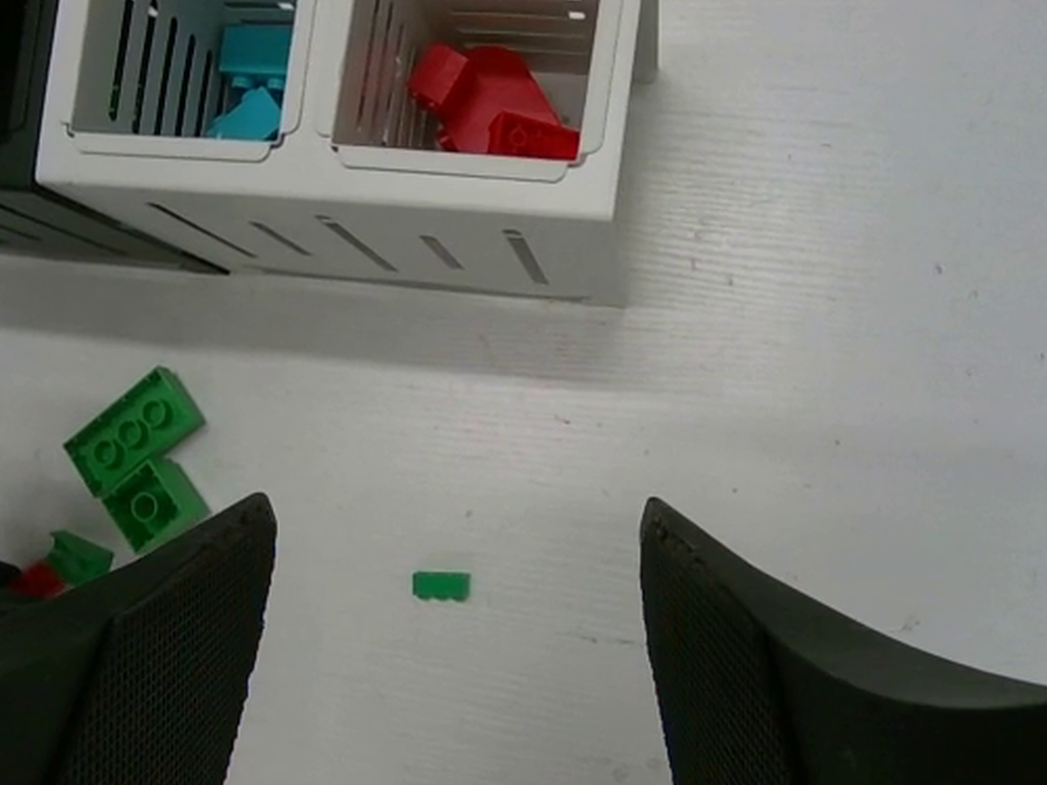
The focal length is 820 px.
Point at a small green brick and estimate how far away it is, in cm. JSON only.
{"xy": [157, 414], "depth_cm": 38.9}
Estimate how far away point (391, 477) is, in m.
0.372
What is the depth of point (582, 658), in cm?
35.3
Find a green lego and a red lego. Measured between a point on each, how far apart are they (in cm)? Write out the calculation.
Green lego: at (430, 585), depth ~ 36.1 cm
Red lego: at (472, 88), depth ~ 31.0 cm
Offset across the image ~ 19.9 cm
Depth offset = 36.1 - 31.0 = 5.1 cm
Straight-line distance = sqrt(offset across the image**2 + depth offset**2) = sqrt(19.9**2 + 5.1**2) = 20.5 cm
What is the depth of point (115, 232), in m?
0.319
